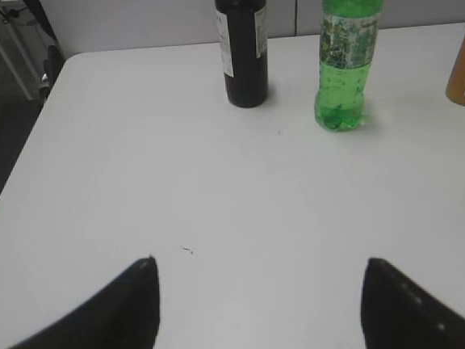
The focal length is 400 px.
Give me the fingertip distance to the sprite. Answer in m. about 0.346m
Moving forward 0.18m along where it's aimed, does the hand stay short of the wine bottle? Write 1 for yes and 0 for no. 1
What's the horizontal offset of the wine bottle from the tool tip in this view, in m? 0.015m left
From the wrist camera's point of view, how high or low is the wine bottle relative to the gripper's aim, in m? 0.047m up
